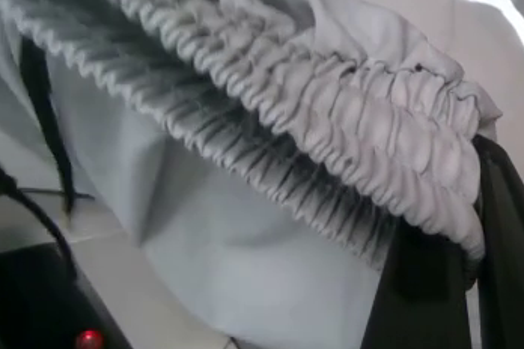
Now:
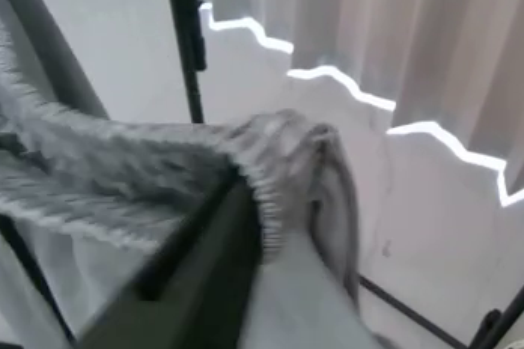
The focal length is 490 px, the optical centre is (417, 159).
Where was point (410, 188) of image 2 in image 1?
[466, 59]
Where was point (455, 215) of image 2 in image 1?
[505, 101]
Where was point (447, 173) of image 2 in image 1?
[509, 56]
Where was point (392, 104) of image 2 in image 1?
out of view
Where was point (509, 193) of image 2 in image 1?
out of view
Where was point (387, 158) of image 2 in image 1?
[449, 21]
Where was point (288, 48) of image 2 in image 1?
out of view
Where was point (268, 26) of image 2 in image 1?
out of view
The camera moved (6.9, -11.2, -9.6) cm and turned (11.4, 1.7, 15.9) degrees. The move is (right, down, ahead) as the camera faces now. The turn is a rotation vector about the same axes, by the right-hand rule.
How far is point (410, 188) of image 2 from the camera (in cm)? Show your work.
Match in image 1: (466, 59)
Lens distortion: small
Without the rotation = (466, 59) rotated by (-11.4, -1.7, -15.9) degrees = (435, 149)
Shift in y = 149 - 188 = -39 px
Pixels from centre = 149 - 159 = -10 px
Depth = (focal length × move down - pixels from centre × move ahead) / shift = (490 × (-11.2) - (-10) × (-9.6)) / (-39) = (-5488 - 96) / (-39) = -5584 / (-39) = 143.2 cm
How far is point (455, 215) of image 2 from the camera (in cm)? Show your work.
Match in image 1: (505, 101)
Lens distortion: small
Without the rotation = (505, 101) rotated by (-11.4, -1.7, -15.9) degrees = (484, 178)
Shift in y = 178 - 215 = -37 px
Pixels from centre = 178 - 159 = 19 px
Depth = (focal length × move down - pixels from centre × move ahead) / shift = (490 × (-11.2) - 19 × (-9.6)) / (-37) = (-5488 - (-182.4)) / (-37) = -5305.6 / (-37) = 143.4 cm
